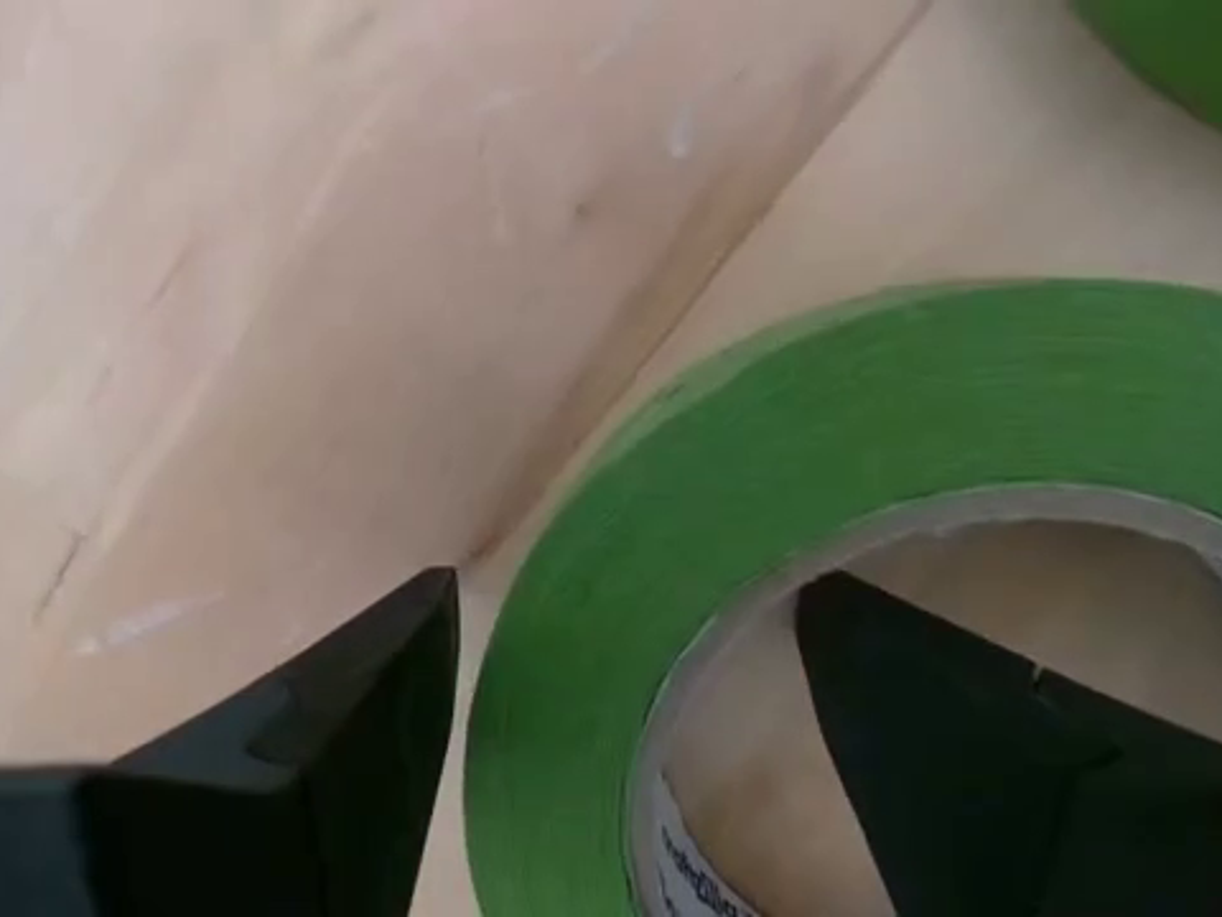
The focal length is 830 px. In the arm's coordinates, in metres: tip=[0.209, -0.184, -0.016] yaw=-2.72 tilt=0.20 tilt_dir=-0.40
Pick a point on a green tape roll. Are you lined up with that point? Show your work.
Green tape roll: at (1174, 393)
Spot straight below the gripper: (638, 610)
Error right in the picture ≈ 0.046 m
Error up in the picture ≈ 0.032 m
Picture right, in the arm's axes = (cos(yaw), sin(yaw)) = (cos(-2.72), sin(-2.72)) = (-0.912, -0.409)
Picture up, in the arm's axes = (-sin(yaw), cos(yaw)) = (0.409, -0.912)
Move = error right * picture right + error up * picture up = 0.046 * (-0.912, -0.409) + 0.032 * (0.409, -0.912) = (-0.029, -0.048) m
New position = tip + move = (0.209, -0.184) + (-0.029, -0.048) = (0.180, -0.232) m
Distance to move = sqrt((-0.029)^2 + (-0.048)^2) = 0.056 m
Lined up (within 0.02 m)? 0.056 >= 0.02, so no
